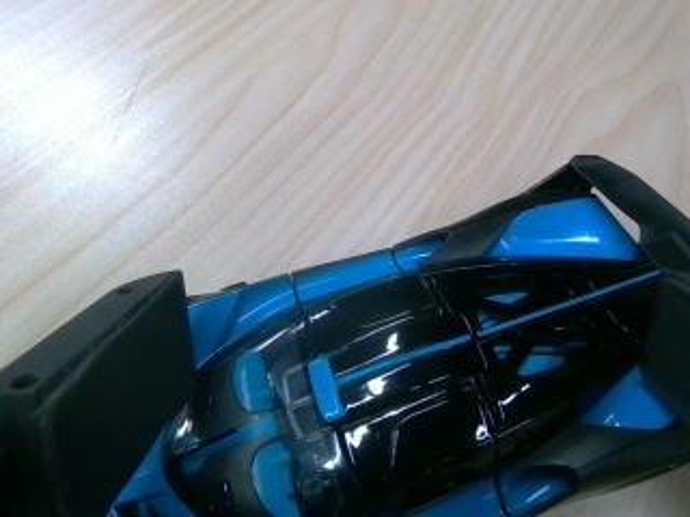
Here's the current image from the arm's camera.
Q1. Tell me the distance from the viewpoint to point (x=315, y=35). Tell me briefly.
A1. About 19.2 cm from the camera.

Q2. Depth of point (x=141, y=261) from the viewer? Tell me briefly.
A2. 13.9 cm from the camera.

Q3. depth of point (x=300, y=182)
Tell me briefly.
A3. Close to 15.3 cm.

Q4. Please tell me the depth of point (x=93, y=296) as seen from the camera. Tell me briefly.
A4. Somewhere near 13.3 cm.

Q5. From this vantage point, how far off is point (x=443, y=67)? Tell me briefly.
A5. 18.1 cm, roughly.

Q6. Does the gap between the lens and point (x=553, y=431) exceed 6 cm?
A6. yep

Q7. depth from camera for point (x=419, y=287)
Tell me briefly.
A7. That's 9.6 cm.

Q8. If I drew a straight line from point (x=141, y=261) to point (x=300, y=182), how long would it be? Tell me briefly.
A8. About 5.3 cm, straight-line.

